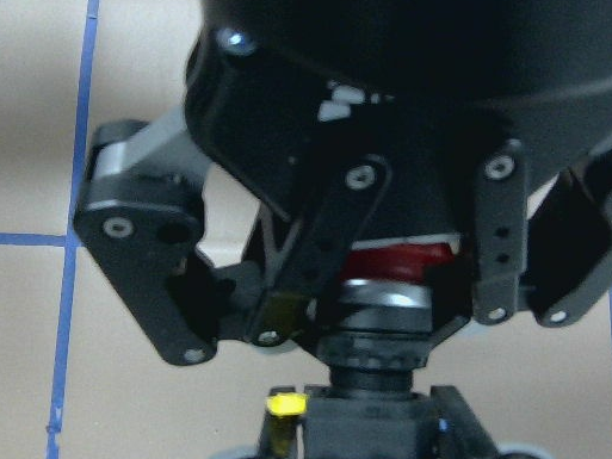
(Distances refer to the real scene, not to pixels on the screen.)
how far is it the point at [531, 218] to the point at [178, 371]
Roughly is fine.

38 centimetres.

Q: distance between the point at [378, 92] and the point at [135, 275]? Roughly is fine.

7 centimetres.

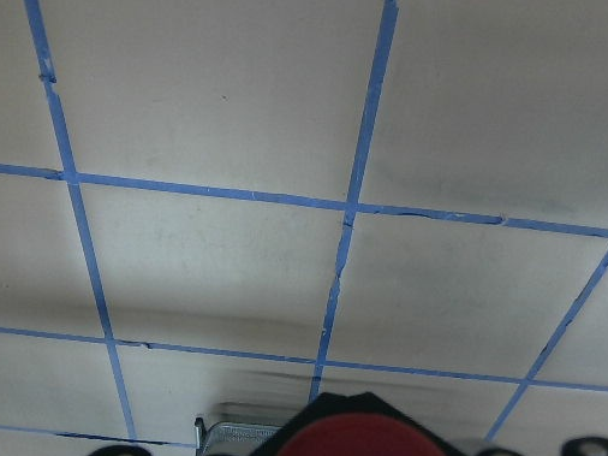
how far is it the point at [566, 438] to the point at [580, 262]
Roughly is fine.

34 centimetres.

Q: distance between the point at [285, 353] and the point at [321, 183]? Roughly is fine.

25 centimetres.

